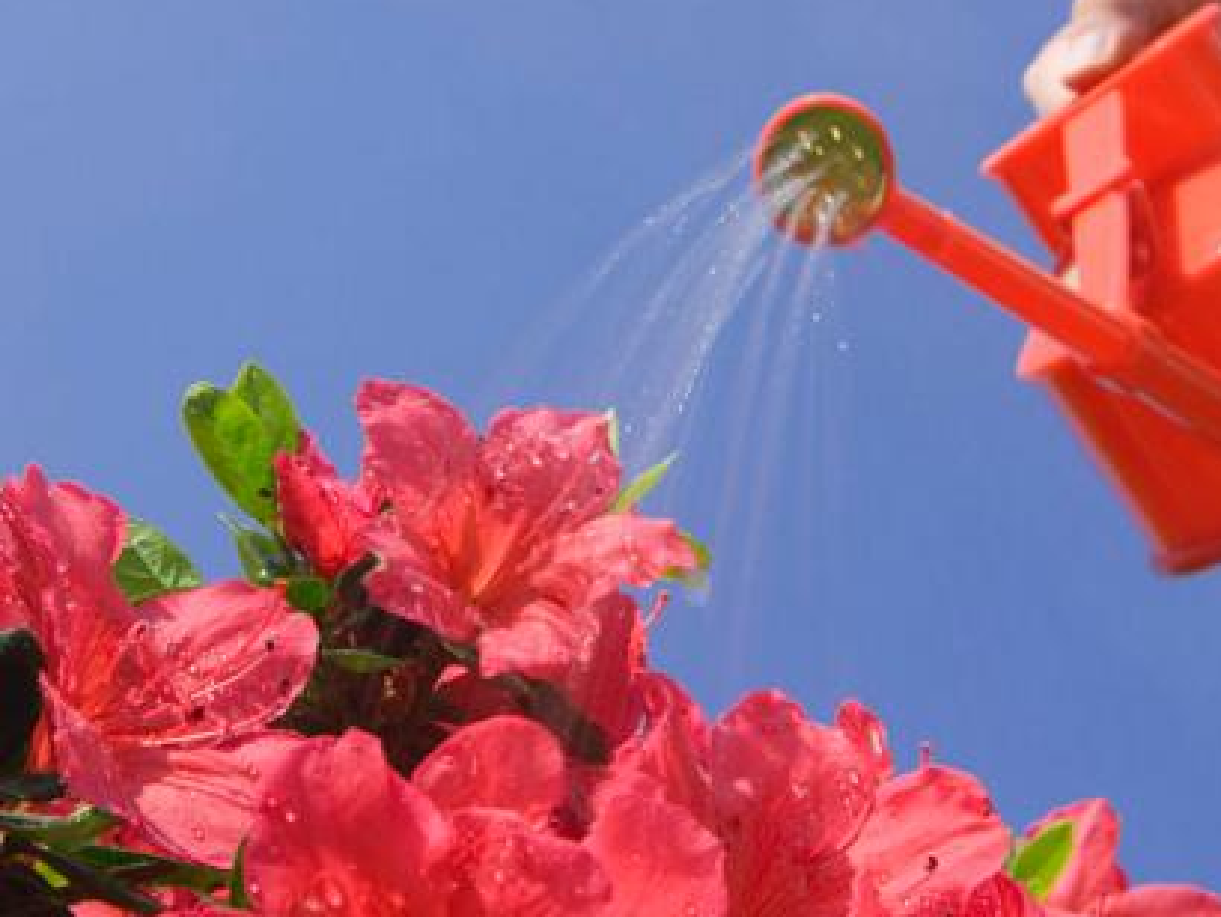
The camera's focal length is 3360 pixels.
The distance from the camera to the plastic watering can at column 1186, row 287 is 103.3 cm.
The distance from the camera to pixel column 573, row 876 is 53.7 cm.
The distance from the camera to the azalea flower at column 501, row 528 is 60.3 cm.
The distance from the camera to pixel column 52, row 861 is 54.5 cm.
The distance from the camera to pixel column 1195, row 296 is 103.3 cm.
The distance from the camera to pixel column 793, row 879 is 57.5 cm.
